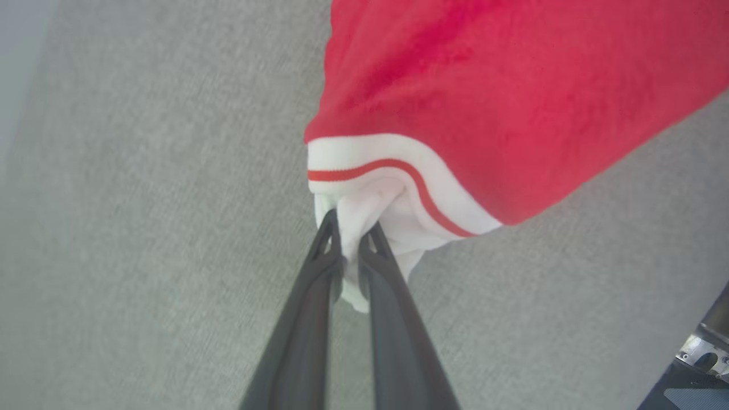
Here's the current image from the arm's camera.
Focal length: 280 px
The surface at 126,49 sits 168 millimetres from the camera.
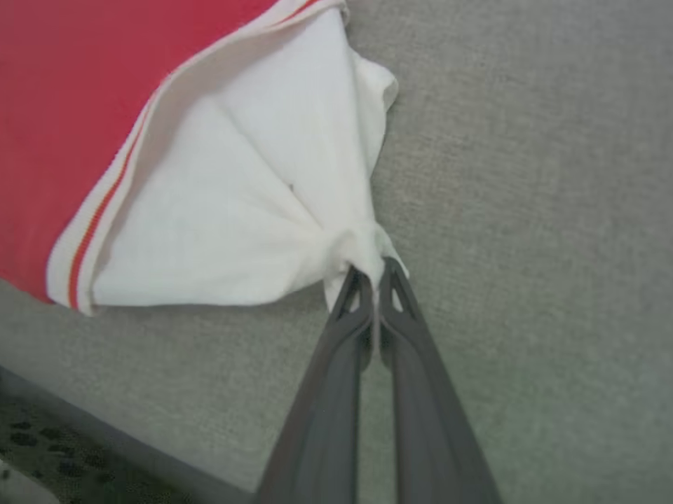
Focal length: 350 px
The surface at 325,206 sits 137 millimetres from the camera.
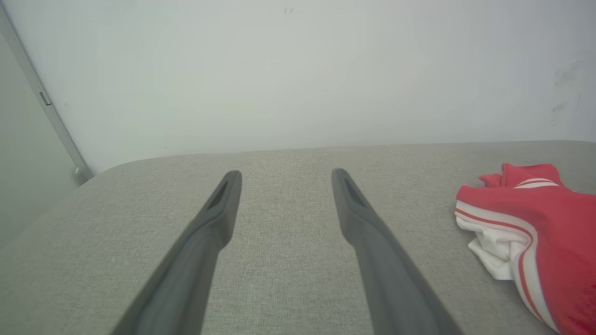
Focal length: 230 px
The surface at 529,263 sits 168 millimetres from the camera.
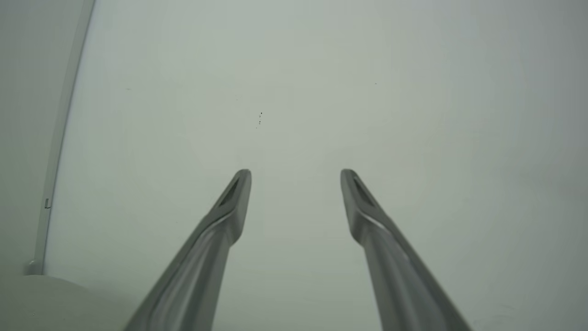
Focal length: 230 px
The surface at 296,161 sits 599 millimetres from the camera.
